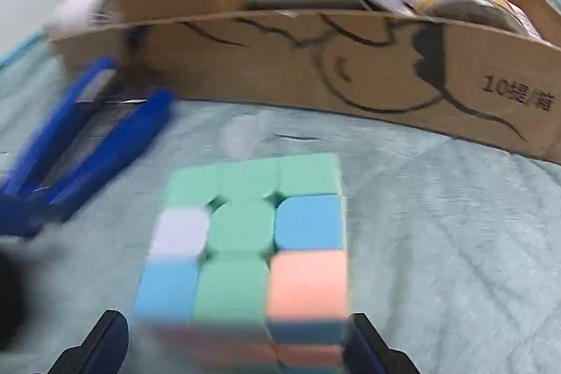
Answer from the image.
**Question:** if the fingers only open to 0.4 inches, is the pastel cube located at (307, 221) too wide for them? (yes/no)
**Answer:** Yes

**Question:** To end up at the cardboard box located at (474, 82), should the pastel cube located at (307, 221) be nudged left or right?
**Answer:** right

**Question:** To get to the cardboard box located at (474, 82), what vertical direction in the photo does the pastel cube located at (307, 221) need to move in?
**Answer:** up

